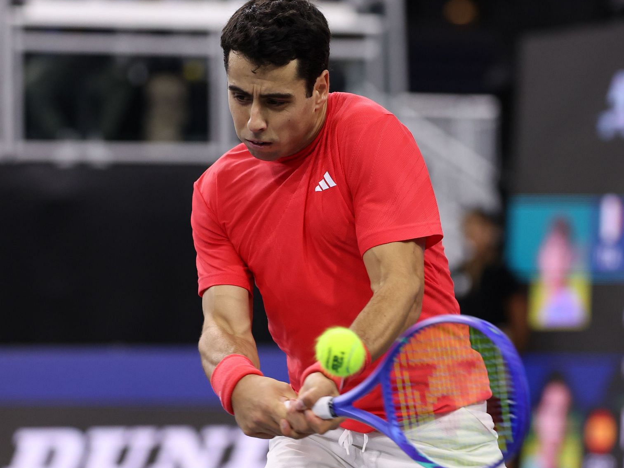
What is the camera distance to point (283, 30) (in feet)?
20.1

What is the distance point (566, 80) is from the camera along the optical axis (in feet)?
47.7

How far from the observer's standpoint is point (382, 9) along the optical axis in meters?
17.6

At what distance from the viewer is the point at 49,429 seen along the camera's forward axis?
44.3 ft

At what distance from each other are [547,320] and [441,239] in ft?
26.2

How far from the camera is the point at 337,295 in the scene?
652 centimetres

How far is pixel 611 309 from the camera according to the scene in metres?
13.9

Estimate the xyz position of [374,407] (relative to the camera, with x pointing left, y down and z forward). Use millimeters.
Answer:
(-197, 549, 6518)

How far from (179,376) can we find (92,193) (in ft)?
7.75

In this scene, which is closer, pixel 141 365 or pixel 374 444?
pixel 374 444

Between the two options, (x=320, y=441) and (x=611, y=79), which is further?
(x=611, y=79)

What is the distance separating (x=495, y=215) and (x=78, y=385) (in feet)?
27.3

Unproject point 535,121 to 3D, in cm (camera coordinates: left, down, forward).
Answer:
(-160, -81, 1477)

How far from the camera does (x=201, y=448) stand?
13.6 meters

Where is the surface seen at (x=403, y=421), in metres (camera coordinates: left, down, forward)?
(-0.28, 0.57, 6.26)

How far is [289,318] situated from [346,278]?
0.27 metres

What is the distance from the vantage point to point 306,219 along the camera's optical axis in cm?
654

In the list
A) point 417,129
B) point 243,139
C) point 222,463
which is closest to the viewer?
point 243,139

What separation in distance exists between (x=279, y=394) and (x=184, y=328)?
395 inches

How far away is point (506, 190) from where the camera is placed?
76.1 feet

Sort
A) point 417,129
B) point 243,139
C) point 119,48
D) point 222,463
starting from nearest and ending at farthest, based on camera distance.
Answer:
point 243,139, point 222,463, point 119,48, point 417,129

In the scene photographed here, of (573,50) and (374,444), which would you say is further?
(573,50)

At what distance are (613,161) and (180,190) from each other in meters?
3.67
